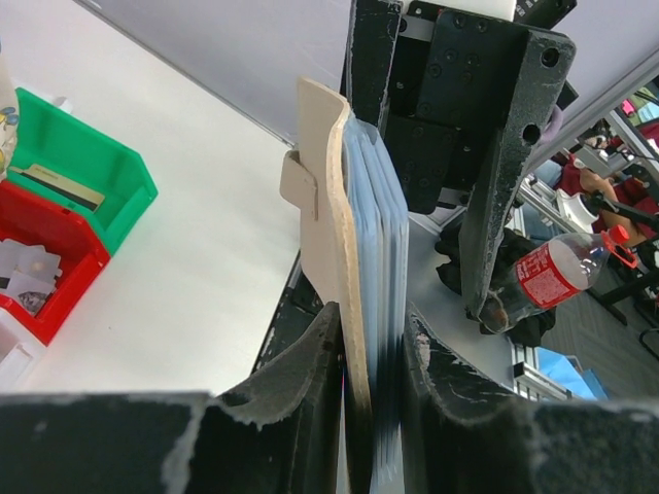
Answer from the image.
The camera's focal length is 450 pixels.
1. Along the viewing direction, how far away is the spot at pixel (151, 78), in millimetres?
776mm
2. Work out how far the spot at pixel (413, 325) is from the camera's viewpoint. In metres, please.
0.112m
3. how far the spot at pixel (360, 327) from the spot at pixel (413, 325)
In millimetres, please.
16mm
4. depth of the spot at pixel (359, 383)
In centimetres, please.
10.5cm
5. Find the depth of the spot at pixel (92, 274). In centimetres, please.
51.6cm
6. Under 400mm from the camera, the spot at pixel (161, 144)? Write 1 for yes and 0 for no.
0
